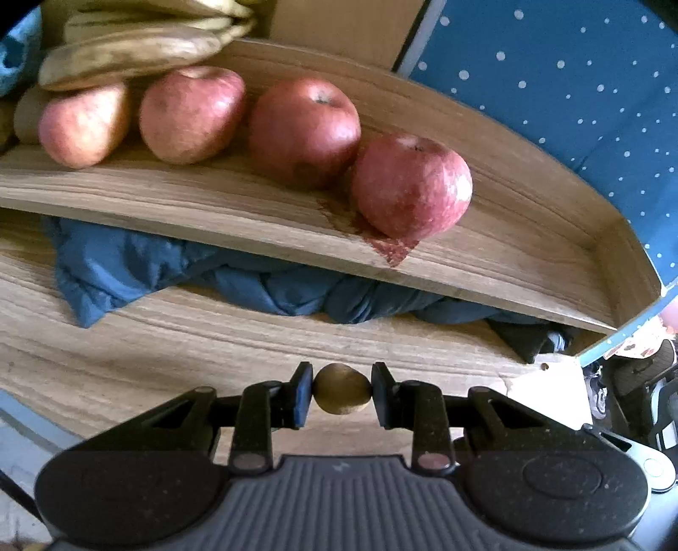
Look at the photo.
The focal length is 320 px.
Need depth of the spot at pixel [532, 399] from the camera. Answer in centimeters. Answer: about 23.7 centimeters
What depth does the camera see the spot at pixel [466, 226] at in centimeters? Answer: about 21.8 centimeters
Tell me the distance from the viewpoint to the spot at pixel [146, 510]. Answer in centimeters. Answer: about 3.7 centimeters
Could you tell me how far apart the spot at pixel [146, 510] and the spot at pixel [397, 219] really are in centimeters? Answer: about 15.8 centimeters
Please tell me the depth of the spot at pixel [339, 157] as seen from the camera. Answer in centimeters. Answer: about 15.8 centimeters
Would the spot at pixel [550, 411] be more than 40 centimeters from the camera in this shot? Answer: no
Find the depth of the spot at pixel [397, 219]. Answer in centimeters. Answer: about 16.0 centimeters
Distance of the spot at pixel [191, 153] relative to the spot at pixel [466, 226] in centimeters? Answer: about 19.2 centimeters
